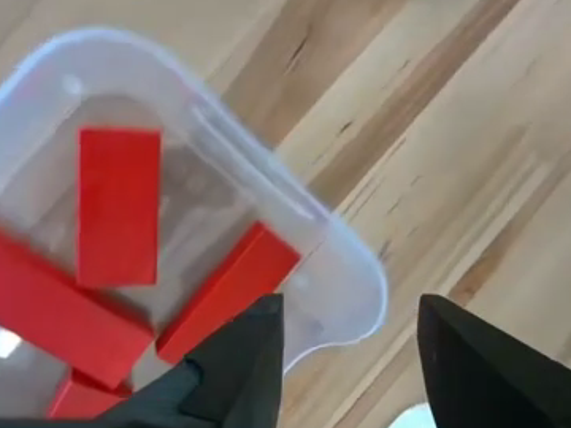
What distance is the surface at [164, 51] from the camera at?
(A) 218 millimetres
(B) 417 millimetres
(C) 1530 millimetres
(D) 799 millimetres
A
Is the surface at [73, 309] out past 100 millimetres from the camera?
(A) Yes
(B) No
A
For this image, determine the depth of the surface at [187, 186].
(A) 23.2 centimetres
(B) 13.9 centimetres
A
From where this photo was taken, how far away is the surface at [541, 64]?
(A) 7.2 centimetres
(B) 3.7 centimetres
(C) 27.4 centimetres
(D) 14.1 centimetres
C
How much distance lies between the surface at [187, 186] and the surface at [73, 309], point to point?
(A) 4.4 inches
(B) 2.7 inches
B
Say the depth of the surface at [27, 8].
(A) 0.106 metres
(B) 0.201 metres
B
